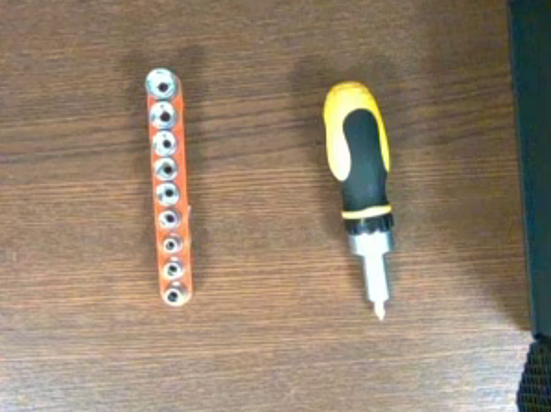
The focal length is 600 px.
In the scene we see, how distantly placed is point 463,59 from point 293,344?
17.6cm

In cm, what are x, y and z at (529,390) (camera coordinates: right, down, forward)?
(4.0, 2.9, 9.8)

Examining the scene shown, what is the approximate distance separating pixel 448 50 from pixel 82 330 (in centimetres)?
24.5

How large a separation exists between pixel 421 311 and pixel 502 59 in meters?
0.141

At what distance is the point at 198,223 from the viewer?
12.48 inches

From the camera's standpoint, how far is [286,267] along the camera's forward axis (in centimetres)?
31.8

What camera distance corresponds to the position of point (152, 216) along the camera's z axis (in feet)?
1.037

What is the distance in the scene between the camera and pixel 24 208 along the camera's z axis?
1.032 ft

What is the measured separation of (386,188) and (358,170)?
0.062 feet

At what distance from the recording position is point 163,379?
1.040 feet

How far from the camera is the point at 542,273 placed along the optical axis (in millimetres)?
308

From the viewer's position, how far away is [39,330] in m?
0.315

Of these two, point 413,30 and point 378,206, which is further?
point 413,30

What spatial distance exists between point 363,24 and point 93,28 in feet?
0.482

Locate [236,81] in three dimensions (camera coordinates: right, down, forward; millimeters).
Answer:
(-21, -67, 317)

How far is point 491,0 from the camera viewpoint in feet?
1.053

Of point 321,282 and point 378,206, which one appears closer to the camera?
point 378,206

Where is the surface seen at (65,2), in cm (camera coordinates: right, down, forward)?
(-11.5, -11.2, 31.5)

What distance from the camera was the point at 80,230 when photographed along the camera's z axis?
315mm
